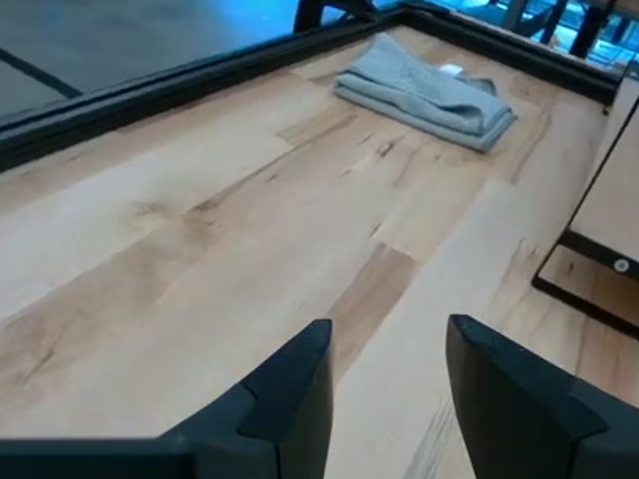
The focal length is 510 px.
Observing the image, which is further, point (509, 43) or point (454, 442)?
point (509, 43)

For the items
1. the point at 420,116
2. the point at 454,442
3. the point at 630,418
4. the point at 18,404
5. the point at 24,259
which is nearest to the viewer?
the point at 630,418

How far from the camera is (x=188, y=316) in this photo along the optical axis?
0.795 feet

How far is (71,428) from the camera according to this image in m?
0.191

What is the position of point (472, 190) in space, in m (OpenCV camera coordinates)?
(0.119, -0.038, 0.391)

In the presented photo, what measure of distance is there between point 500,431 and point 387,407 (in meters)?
0.153

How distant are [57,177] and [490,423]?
11.68 inches

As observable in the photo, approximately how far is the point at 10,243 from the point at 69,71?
2.322 meters

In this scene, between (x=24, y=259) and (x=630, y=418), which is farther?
(x=24, y=259)

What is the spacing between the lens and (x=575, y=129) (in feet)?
1.780

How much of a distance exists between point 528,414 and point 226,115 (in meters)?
0.374

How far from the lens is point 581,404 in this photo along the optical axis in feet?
0.210

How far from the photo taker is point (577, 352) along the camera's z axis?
0.272 meters

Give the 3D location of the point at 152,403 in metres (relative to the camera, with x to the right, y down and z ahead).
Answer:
(-0.067, 0.066, 0.205)

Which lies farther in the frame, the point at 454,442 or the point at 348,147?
the point at 348,147

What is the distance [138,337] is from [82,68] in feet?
7.973

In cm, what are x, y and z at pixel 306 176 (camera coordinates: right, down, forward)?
(-0.9, -4.5, 36.0)

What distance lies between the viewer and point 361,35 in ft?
2.034

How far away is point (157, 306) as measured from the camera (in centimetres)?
24.4

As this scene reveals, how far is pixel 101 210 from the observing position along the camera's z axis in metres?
0.290

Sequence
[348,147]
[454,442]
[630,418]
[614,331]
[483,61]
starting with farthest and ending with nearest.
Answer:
[483,61] → [348,147] → [614,331] → [454,442] → [630,418]

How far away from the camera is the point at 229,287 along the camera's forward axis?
263mm

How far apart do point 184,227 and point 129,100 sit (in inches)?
5.14
